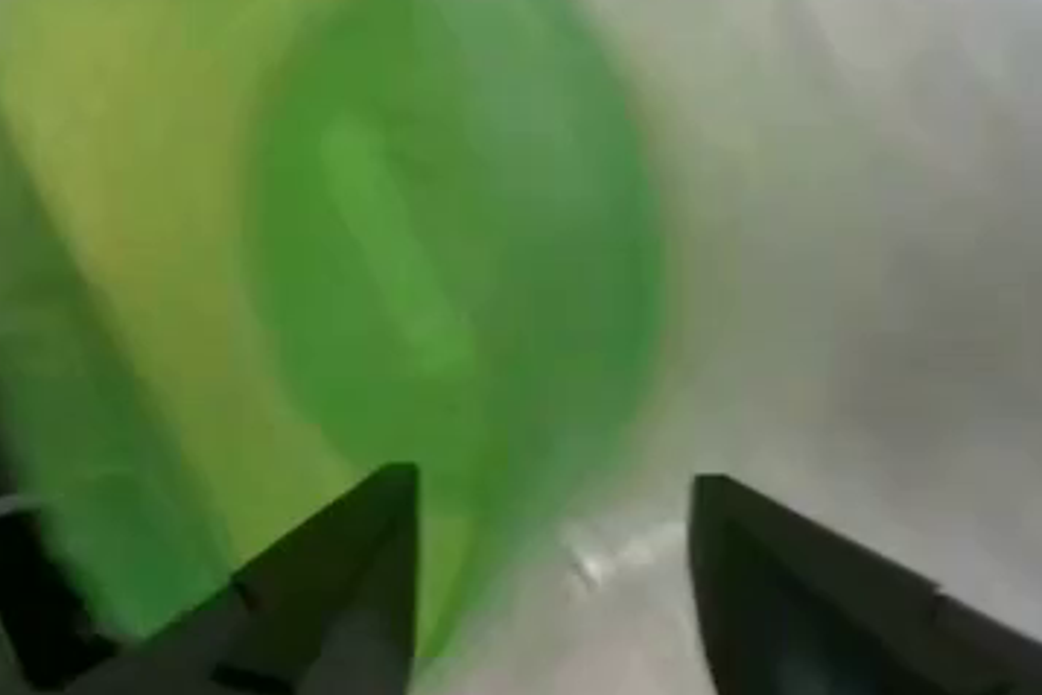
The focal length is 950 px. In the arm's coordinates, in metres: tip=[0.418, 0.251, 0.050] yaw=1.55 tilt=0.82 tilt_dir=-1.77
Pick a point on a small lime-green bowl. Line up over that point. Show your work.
Small lime-green bowl: at (319, 229)
Going straight down, the gripper lands at: (709, 444)
Offset right in the image ≈ -0.079 m
Offset up in the image ≈ 0.024 m
Image right, in the arm's axes = (cos(yaw), sin(yaw)) = (cos(1.55), sin(1.55)) = (0.021, 1.000)
Image up, in the arm's axes = (-sin(yaw), cos(yaw)) = (-1.000, 0.021)
Move = offset right × image right + offset up × image up = -0.079 × (0.021, 1.000) + 0.024 × (-1.000, 0.021) = (-0.026, -0.078) m
Target = tip + move = (0.418, 0.251) + (-0.026, -0.078) = (0.392, 0.173) m
Length of the move = √((-0.026)² + (-0.078)²) = 0.082 m
Lined up to begin with (within 0.02 m)? 0.082 ≥ 0.02, so no
